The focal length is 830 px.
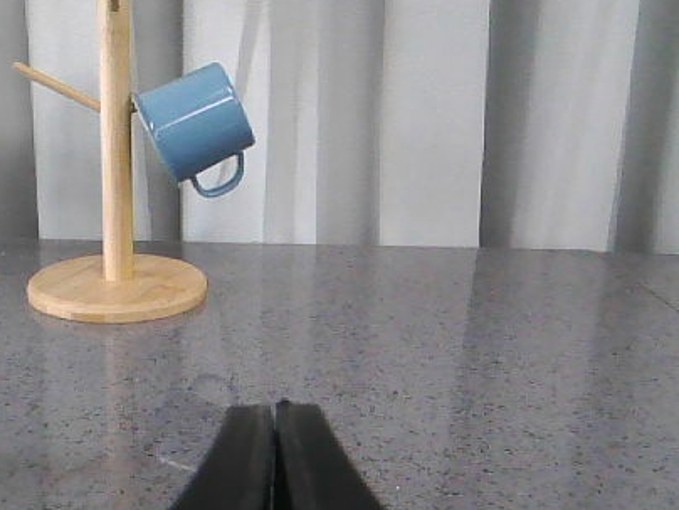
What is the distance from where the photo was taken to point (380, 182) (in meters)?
0.792

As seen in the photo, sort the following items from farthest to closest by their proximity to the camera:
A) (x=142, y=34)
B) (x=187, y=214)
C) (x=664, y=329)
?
(x=187, y=214)
(x=142, y=34)
(x=664, y=329)

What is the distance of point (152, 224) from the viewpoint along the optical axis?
2.541 feet

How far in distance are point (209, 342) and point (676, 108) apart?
1.651 ft

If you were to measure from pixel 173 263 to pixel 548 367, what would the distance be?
0.296 m

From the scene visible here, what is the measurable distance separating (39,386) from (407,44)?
458 millimetres

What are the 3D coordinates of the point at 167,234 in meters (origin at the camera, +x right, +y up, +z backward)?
(-0.164, 0.019, -0.779)

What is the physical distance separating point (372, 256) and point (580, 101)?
9.28 inches

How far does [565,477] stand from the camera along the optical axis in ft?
1.328

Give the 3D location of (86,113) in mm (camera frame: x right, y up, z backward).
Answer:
(-225, 126, -724)

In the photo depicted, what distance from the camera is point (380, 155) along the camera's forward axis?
2.573 ft

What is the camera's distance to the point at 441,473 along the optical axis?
395 millimetres

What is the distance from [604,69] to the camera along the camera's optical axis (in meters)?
0.769

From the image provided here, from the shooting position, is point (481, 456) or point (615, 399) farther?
point (615, 399)

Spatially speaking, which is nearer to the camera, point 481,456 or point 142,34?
point 481,456

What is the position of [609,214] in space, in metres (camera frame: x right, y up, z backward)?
(0.252, 0.038, -0.807)

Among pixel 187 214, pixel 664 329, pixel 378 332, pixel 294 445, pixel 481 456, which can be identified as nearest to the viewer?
pixel 294 445

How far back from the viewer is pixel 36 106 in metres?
0.721

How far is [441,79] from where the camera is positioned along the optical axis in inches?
29.93

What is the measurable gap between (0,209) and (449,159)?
0.422 m

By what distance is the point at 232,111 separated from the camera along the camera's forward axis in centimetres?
58.3

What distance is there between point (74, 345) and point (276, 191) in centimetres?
30.7

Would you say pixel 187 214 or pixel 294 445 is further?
pixel 187 214
